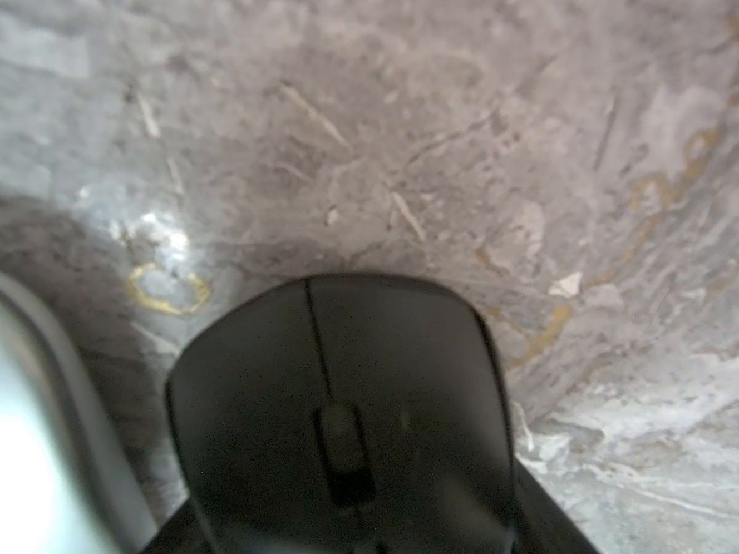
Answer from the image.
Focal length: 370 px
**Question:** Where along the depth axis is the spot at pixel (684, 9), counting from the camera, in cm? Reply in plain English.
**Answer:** The spot at pixel (684, 9) appears at a camera distance of 4.9 cm.

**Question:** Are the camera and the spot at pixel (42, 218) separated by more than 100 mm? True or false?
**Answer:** false

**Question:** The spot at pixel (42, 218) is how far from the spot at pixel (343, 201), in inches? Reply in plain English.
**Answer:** The actual distance between the spot at pixel (343, 201) and the spot at pixel (42, 218) is close to 1.9 in.

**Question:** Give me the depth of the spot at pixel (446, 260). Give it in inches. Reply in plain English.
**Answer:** Relative to the camera, the spot at pixel (446, 260) sits at a depth of 2.7 in.

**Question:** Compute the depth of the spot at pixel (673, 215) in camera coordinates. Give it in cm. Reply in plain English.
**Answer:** From where the picture was taken, the spot at pixel (673, 215) is about 6.8 cm away.

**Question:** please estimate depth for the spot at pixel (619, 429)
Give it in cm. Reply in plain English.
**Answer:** The camera is separated from the spot at pixel (619, 429) by 10.6 cm.

